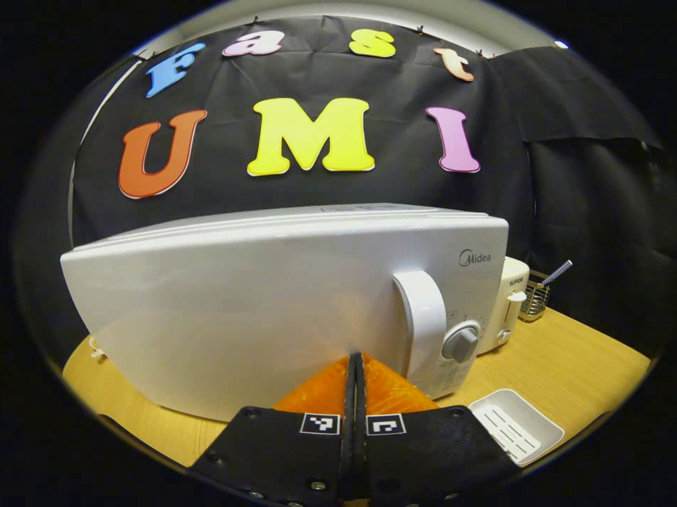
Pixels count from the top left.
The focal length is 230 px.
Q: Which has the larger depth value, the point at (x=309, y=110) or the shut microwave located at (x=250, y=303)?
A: The point at (x=309, y=110)
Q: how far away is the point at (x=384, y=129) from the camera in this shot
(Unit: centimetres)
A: 55.4 cm
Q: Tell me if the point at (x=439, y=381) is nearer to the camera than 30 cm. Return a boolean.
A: True
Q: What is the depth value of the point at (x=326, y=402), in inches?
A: 3.2 in
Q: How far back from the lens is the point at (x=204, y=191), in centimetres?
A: 47.5 cm
